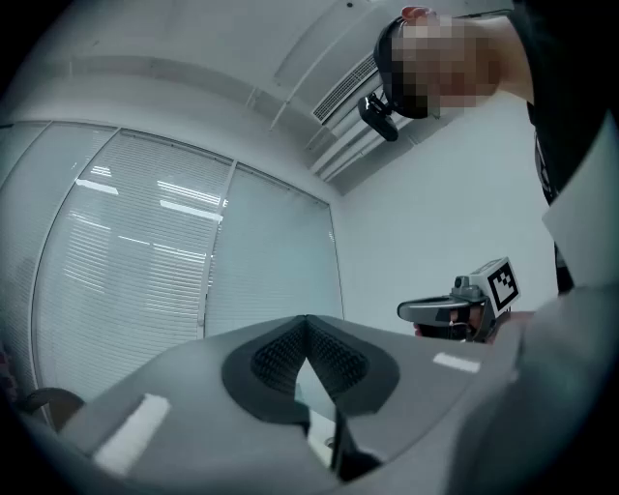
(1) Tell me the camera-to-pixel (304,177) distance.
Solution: around 1.57 m
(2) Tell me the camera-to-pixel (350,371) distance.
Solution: around 0.06 m
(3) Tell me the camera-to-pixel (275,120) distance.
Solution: around 1.28 m
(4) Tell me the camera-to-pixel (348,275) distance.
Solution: around 1.48 m
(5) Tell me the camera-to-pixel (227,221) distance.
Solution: around 0.88 m
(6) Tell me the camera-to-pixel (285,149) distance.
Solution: around 1.54 m
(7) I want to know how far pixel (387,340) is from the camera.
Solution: around 0.06 m
